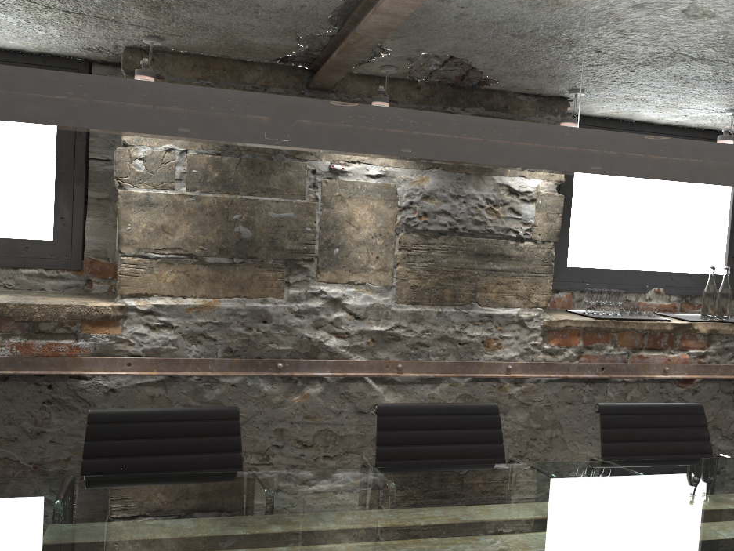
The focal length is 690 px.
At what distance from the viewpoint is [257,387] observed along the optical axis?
10.2 feet

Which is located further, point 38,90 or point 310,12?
point 310,12

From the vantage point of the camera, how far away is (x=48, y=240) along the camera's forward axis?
10.6 ft

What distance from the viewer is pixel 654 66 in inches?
105

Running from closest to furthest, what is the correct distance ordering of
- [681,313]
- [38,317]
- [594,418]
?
[38,317] → [594,418] → [681,313]

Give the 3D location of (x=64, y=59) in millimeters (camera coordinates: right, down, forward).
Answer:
(-1373, -982, 3157)

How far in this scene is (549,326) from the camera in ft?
11.3

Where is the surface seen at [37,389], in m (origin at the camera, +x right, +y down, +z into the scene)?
(-1.37, 0.47, 2.90)

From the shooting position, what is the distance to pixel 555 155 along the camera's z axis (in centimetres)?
172

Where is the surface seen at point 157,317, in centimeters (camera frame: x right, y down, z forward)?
(-90, 18, 299)

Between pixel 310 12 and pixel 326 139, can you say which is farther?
pixel 310 12

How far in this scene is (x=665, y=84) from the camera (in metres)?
2.96

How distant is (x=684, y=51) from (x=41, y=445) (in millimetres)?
2934

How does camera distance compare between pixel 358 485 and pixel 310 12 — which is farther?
pixel 310 12

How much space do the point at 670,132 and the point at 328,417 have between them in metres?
2.52

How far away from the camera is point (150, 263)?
2.97 m

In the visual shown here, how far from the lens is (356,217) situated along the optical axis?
10.4ft

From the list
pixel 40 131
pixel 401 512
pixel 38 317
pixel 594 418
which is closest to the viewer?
pixel 401 512

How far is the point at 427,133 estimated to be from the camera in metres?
1.64

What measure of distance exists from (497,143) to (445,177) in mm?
1588

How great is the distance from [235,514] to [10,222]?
6.86ft

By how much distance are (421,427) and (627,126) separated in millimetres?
2347

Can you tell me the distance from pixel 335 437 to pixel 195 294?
92 cm
